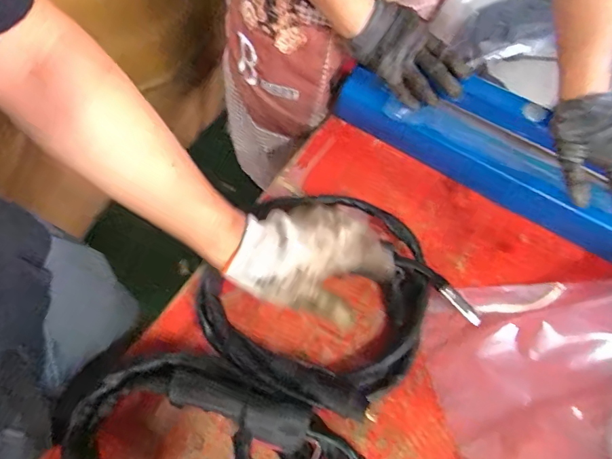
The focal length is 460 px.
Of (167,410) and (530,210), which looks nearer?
(167,410)

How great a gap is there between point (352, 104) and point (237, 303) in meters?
0.33

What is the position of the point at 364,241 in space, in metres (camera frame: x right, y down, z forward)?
(0.060, 0.012, 0.464)

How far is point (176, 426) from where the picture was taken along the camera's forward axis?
0.52 metres

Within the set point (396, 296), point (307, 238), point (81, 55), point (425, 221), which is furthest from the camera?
point (425, 221)

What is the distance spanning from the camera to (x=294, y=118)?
69.1 cm

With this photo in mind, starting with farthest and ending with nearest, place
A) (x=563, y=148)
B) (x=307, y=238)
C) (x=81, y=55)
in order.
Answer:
(x=563, y=148)
(x=307, y=238)
(x=81, y=55)

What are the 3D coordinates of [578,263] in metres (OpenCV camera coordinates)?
(0.348, 0.044, 0.582)

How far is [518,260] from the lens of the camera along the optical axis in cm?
59.8

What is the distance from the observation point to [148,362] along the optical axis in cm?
50.7

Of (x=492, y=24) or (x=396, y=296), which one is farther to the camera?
(x=492, y=24)

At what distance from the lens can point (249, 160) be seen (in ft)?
2.83

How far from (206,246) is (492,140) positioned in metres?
0.38

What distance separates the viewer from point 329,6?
1.615 ft

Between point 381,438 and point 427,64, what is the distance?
0.44 m

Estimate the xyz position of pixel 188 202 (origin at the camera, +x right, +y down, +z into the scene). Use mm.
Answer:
(-108, -25, 416)

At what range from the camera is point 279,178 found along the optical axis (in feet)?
2.15

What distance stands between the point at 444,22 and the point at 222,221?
1.566ft

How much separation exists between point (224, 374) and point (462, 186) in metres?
0.41

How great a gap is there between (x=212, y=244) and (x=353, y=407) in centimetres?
23.1

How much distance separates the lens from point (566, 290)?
555 millimetres

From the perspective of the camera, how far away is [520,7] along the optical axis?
24.48 inches

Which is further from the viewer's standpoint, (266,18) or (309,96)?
(309,96)
